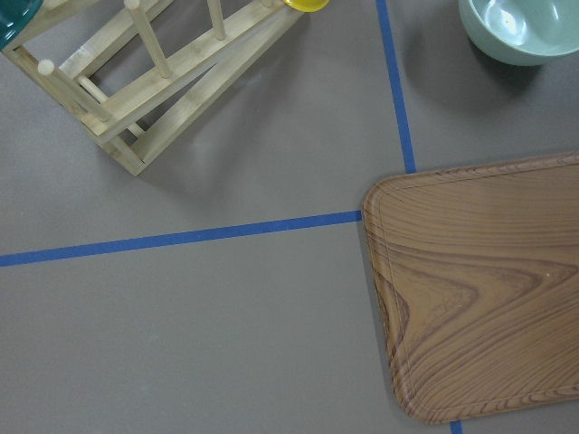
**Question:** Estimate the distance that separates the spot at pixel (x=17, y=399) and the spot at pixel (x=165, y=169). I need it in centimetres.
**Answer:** 23.2 centimetres

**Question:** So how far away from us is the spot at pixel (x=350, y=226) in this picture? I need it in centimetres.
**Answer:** 38.5 centimetres

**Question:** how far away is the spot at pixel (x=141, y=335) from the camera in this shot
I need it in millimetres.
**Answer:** 364 millimetres

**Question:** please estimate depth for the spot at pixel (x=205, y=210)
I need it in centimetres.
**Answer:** 38.4 centimetres

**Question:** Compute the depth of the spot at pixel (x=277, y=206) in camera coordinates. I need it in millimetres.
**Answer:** 386 millimetres

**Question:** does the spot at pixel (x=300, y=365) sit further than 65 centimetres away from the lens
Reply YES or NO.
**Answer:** NO

